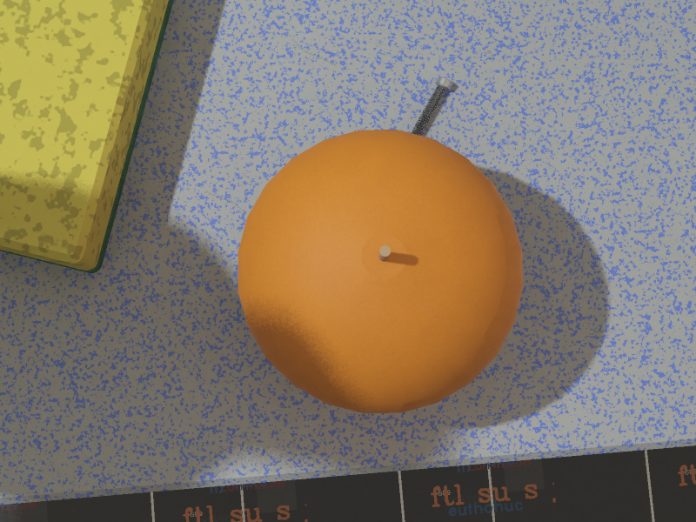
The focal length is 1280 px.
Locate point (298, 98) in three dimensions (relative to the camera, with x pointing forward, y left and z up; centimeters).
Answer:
(37.6, 1.4, 4.8)

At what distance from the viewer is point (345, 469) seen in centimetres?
36.4

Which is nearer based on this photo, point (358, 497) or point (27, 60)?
point (27, 60)

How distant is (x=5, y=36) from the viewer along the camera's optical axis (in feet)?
1.140

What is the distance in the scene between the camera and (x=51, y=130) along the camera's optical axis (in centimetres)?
34.5

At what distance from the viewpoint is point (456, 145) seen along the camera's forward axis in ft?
1.227

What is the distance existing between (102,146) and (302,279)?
3.01 inches

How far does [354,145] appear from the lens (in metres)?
0.317

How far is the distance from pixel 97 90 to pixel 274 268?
7.8 cm

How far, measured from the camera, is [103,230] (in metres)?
0.360

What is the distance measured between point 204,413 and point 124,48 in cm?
10.5

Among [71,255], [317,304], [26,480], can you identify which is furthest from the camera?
[26,480]

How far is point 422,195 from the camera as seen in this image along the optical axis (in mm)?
306

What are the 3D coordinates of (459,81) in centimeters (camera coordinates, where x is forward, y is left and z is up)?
(37.6, -3.3, 5.3)

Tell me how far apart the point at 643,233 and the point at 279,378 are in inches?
4.47

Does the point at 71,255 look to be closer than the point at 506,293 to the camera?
No

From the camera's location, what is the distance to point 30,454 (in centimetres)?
36.4

